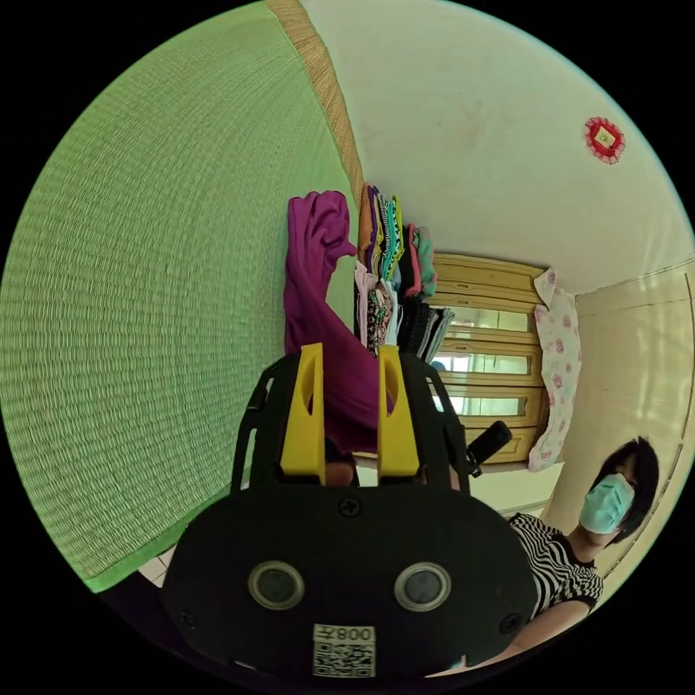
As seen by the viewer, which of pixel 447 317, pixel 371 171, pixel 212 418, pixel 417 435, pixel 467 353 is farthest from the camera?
pixel 467 353

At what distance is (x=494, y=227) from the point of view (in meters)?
1.146

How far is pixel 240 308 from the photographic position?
225 mm

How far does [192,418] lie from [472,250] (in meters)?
2.192

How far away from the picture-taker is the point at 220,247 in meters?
0.180

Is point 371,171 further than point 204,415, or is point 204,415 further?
point 371,171

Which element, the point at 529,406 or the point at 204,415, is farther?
the point at 529,406

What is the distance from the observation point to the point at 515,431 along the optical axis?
1614 millimetres

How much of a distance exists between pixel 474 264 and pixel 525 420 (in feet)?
5.540

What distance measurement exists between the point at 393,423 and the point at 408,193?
1.421 m

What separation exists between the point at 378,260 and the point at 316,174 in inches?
24.40

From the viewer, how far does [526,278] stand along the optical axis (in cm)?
151.3

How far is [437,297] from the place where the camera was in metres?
1.687

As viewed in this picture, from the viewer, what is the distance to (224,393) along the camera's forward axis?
0.204 metres

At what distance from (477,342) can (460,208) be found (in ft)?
3.820

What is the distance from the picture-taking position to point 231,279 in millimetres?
205

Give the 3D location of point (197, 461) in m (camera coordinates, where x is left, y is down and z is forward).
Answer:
(0.157, 0.109, 0.153)

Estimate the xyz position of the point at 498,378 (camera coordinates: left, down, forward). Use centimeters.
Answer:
(-142.6, 24.3, 165.7)

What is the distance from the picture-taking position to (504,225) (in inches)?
42.62

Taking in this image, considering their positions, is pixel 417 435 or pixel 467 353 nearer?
pixel 417 435

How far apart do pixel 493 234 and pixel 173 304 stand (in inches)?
77.21

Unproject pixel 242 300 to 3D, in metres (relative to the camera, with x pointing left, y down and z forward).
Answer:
(0.135, -0.066, 0.227)

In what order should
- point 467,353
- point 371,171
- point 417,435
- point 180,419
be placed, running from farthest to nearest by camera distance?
point 467,353
point 371,171
point 180,419
point 417,435
